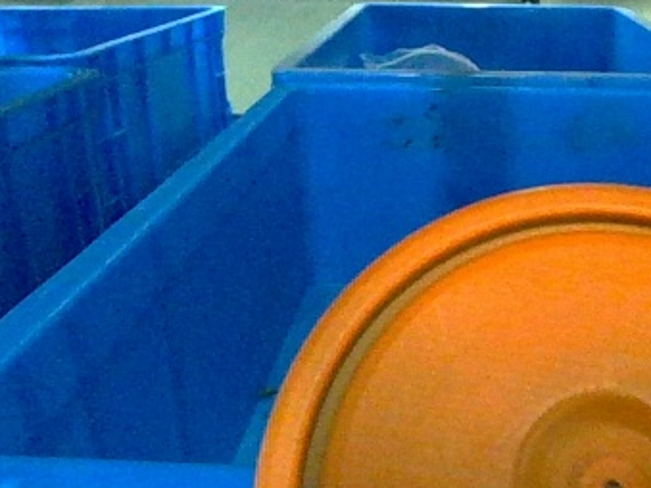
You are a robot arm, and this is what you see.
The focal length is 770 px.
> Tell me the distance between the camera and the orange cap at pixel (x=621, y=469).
0.077 m.
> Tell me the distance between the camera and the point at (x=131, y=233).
0.298 m.
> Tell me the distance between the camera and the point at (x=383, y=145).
0.562 m.
